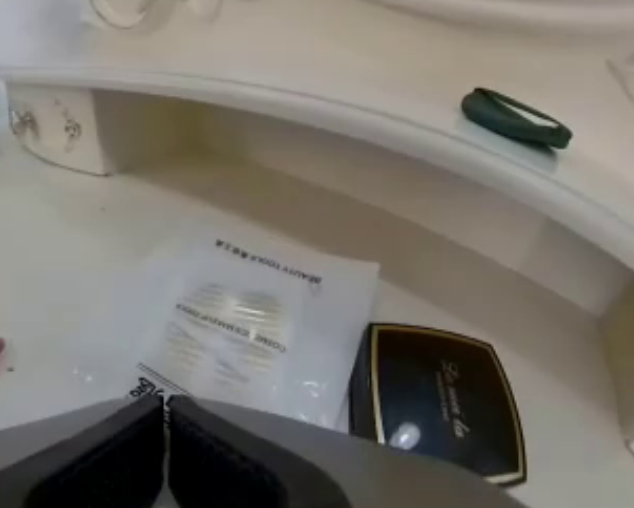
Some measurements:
Can the camera see the black compact right now? Answer yes or no.
Answer: Yes
Checking: how far is the surface at 116,145 from the can at 451,194 in inches? Leave out the unit.
Answer: No can in view
I'd like the distance from the camera to the surface at 309,51. In inches, please. Leave out the unit.
Answer: 8.2
